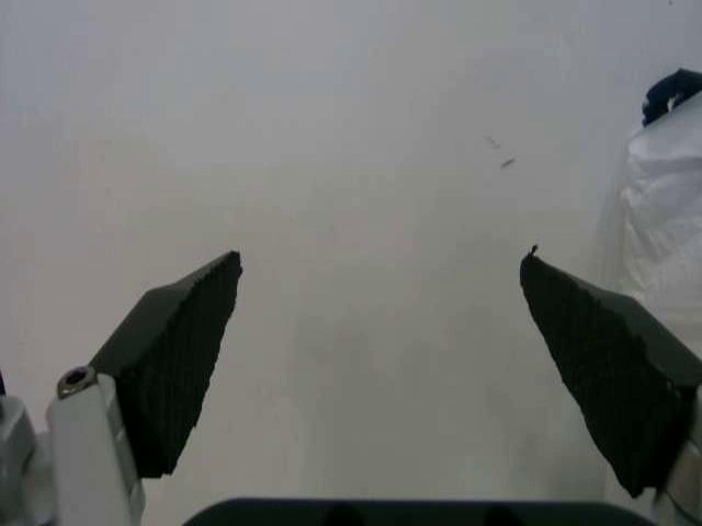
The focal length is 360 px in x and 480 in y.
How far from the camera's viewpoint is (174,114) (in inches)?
12.47

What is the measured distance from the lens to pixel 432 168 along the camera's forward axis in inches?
12.75

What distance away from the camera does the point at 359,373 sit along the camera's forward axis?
0.37 meters

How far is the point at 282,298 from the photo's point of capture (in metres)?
0.36

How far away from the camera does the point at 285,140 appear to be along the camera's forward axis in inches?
12.61

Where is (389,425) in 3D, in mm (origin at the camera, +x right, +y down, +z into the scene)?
(43, 132, 388)

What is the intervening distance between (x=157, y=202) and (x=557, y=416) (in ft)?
1.44

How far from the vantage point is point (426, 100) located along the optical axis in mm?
310

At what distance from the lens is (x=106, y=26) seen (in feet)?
0.99

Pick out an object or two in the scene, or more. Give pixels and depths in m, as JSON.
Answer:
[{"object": "white wall", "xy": [330, 141], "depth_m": 0.320}]

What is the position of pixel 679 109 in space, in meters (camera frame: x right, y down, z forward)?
(0.279, -0.099, 0.304)

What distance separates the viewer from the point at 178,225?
34.1 centimetres

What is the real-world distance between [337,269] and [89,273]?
25.1cm

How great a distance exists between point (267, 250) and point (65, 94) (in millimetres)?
205

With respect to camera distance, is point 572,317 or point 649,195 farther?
point 649,195

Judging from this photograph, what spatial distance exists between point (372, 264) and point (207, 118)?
0.18 meters

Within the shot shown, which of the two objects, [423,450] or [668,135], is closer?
[668,135]

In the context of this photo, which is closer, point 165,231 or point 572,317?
point 572,317
